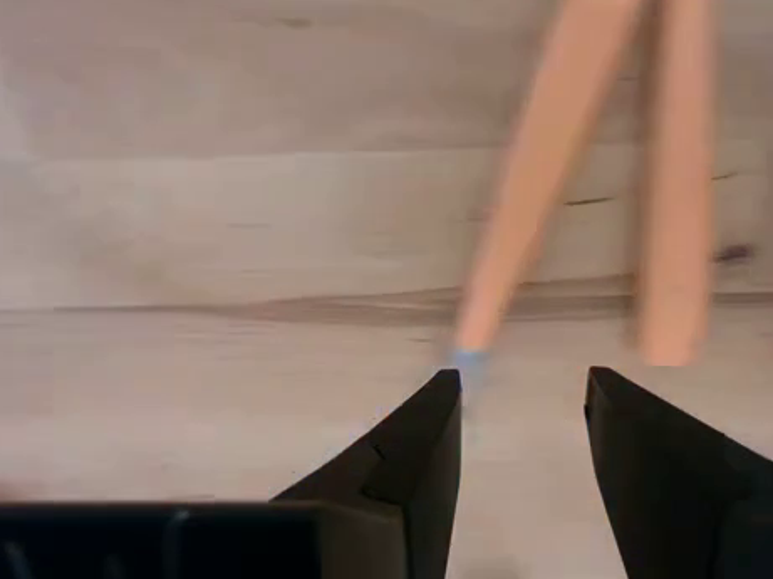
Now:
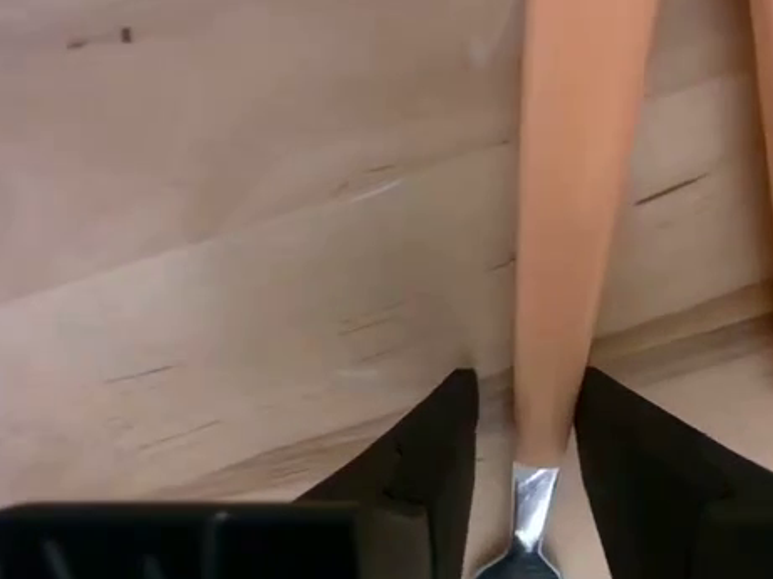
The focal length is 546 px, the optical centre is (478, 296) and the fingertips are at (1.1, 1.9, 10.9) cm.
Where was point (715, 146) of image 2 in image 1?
[625, 182]
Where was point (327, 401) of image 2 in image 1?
[348, 276]
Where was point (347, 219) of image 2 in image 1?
[397, 165]
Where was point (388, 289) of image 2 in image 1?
[405, 214]
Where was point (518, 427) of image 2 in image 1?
[461, 318]
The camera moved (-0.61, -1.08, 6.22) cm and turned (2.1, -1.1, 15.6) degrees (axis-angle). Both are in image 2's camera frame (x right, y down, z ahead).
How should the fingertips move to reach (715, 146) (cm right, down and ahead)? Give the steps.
In image 1: (625, 182)
Lens distortion: small
Corrected for the turn = (625, 182) rotated by (-2.1, 1.1, -15.6) degrees = (602, 165)
Disparity in x = 602 - 715 = -113 px
Pixels from centre = 602 - 478 = 124 px
Depth = (focal length * move right - pixels from centre * move ahead) / disparity = (546 * (-0.61) - 124 * 6.22) / (-113) = (-333.06 - 771.28) / (-113) = -1104.34 / (-113) = 9.8 cm
Right of the camera = (x - centre x) * depth / focal length = (715 - 478) * 9.8 / 546 = 4.3 cm
Down from the camera = (y - centre y) * depth / focal length = (146 - 296) * 9.8 / 546 = -2.7 cm
From the fingertips = (right, down, depth) - fingertips = (4.3, -2.7, 9.8) - (1.1, 1.9, 10.9) = (3.2, -4.6, -1.1) cm
Between the fingers? no
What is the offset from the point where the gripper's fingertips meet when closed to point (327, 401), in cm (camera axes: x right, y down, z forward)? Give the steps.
In image 1: (348, 276)
Lens distortion: small
Corrected for the turn = (348, 276) rotated by (-2.1, 1.1, -15.6) degrees = (361, 330)
Disparity in y = 330 - 401 = -71 px
Pixels from centre = 330 - 296 = 34 px
Depth = (focal length * move down - pixels from centre * move ahead) / disparity = (546 * (-1.08) - 34 * 6.22) / (-71) = (-589.68 - 211.48) / (-71) = -801.16 / (-71) = 11.3 cm
Right of the camera = (x - centre x) * depth / focal length = (327 - 478) * 11.3 / 546 = -3.1 cm
Down from the camera = (y - centre y) * depth / focal length = (401 - 296) * 11.3 / 546 = 2.2 cm
From the fingertips = (right, down, depth) - fingertips = (-3.1, 2.2, 11.3) - (1.1, 1.9, 10.9) = (-4.2, 0.3, 0.4) cm
Between the fingers? maybe
